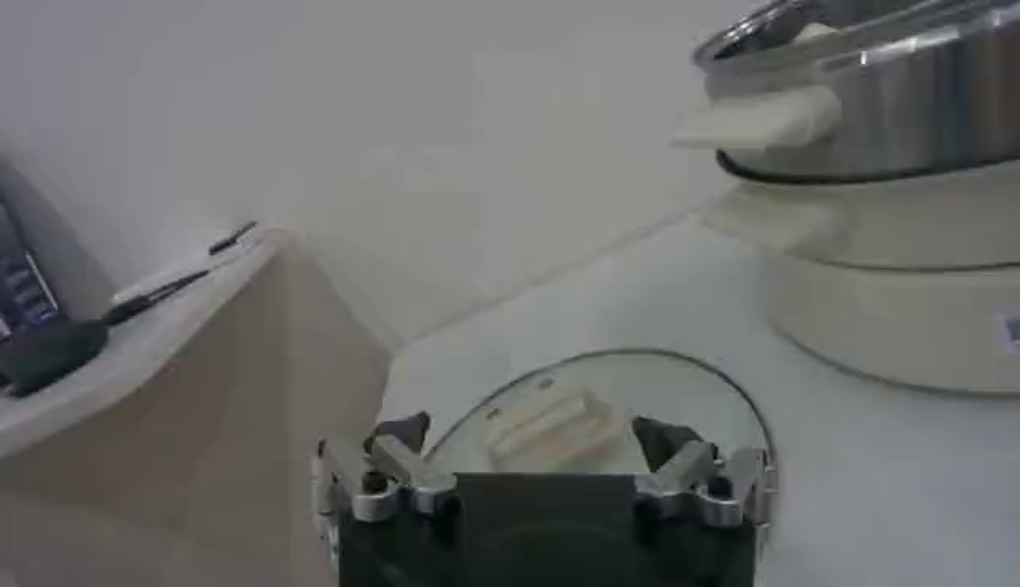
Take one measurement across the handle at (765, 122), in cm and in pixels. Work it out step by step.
Real span ≈ 8.4 cm
Endpoints: (678, 135), (840, 111)
Span in pixels = √((840 − 678)² + (135 − 111)²) = 164 px
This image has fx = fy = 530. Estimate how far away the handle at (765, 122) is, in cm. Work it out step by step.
Depth = focal length × real span / span in pixels = 530 × 8.4 / 164 = 27.1 cm
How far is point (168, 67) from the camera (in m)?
0.557
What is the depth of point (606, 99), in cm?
62.0
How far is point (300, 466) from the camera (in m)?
0.762
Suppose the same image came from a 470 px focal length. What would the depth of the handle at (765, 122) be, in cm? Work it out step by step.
Depth = focal length × real span / span in pixels = 470 × 8.4 / 164 = 24.1 cm
